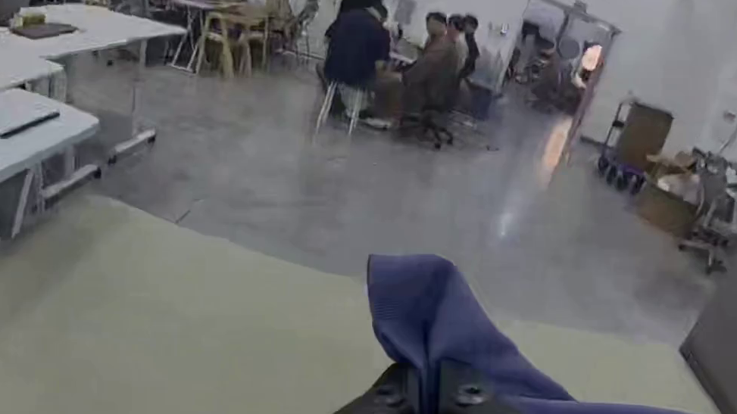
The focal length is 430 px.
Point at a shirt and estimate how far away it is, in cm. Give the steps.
Position in the image: (359, 39)
Edge pixels: (353, 85), (363, 8)
Span in pixels = √((363 − 353)² + (85 − 8)²) = 78 px
True span ≈ 63.2 cm
Distance = focal length × true span ÷ span in pixels = 430 × 63.2 ÷ 78 = 348.4 cm
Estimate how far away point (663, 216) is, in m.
4.22
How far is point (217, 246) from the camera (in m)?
1.07
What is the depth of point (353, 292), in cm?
109.9
